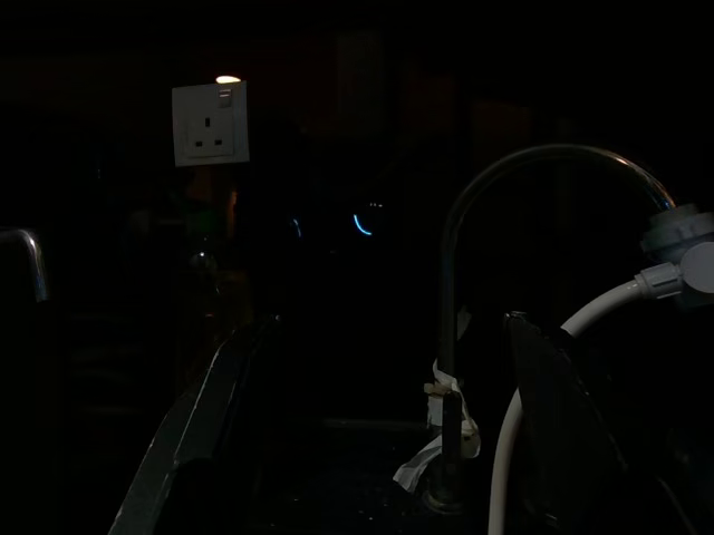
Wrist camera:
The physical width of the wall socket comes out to 7.9 centimetres.
